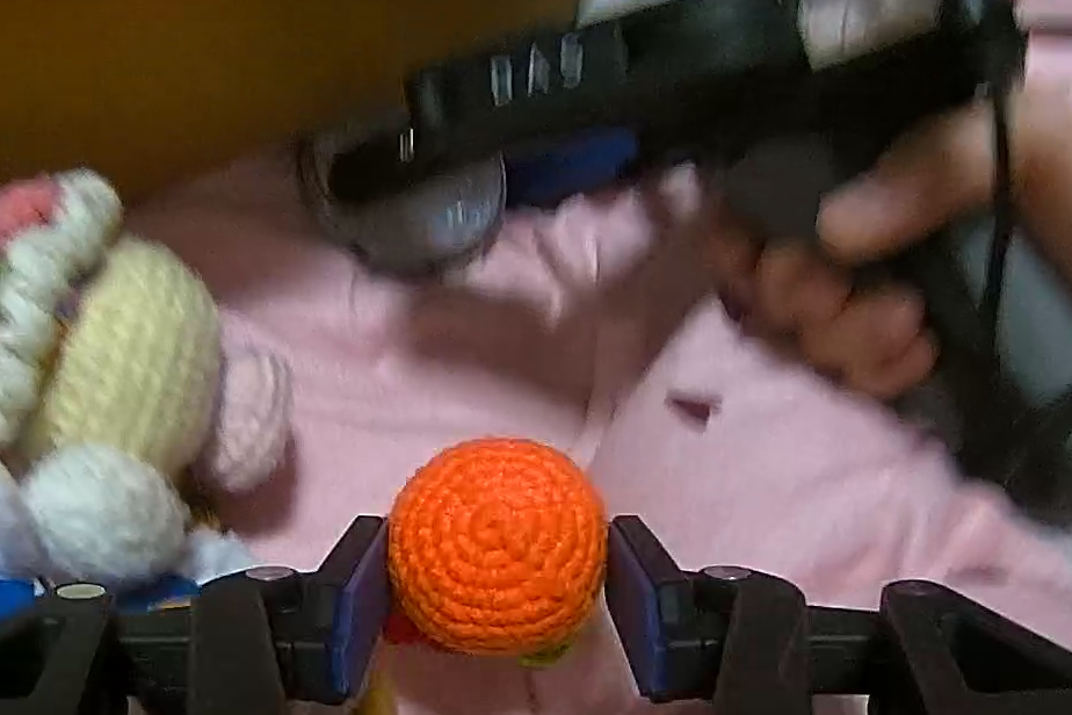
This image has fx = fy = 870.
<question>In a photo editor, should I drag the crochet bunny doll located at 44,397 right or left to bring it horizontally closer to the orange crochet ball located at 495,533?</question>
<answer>Right</answer>
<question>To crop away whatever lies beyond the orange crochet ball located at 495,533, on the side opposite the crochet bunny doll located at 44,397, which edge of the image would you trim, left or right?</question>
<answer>Right</answer>
